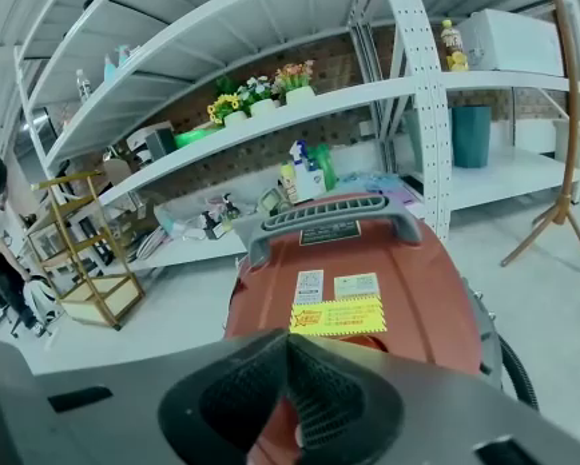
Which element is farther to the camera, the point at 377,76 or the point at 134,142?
the point at 134,142

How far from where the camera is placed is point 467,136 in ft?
2.318

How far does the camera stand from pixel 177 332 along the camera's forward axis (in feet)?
2.521

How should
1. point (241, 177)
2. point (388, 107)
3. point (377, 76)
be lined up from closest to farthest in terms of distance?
point (388, 107), point (377, 76), point (241, 177)

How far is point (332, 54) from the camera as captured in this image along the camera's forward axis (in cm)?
93.4

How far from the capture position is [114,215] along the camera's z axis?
126.8 cm

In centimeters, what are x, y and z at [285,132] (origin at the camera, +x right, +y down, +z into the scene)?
(-3.1, -63.5, 122.0)

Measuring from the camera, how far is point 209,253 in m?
0.911

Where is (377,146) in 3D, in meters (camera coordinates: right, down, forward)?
(0.527, -0.522, 1.117)

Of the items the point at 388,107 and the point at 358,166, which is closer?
the point at 388,107

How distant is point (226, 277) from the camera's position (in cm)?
99.7

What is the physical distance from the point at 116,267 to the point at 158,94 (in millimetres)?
1217

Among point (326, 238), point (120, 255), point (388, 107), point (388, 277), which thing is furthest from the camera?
point (120, 255)

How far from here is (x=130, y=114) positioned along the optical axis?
3.248 feet

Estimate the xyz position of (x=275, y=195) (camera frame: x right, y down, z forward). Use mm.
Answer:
(-70, -183, 998)

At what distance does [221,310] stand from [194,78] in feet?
4.260

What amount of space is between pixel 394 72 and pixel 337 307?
878 millimetres

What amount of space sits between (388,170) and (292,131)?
25.37 inches

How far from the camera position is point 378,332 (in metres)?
0.107

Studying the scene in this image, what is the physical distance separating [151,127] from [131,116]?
257 millimetres

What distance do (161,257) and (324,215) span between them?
1132 millimetres

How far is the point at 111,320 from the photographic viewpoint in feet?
2.706

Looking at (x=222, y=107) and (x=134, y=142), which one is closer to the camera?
(x=222, y=107)
